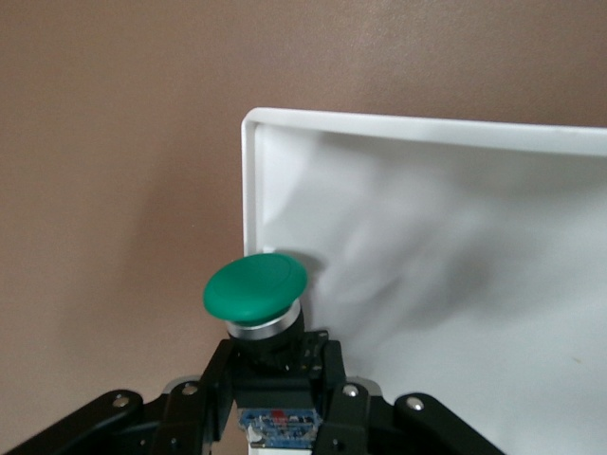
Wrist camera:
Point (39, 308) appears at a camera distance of 0.301 metres.
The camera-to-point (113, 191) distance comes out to 0.247 metres.
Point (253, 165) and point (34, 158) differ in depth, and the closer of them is point (253, 165).
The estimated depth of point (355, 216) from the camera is 0.210 metres.
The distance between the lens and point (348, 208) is 0.209 metres.
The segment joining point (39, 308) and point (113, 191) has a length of 0.139 metres.
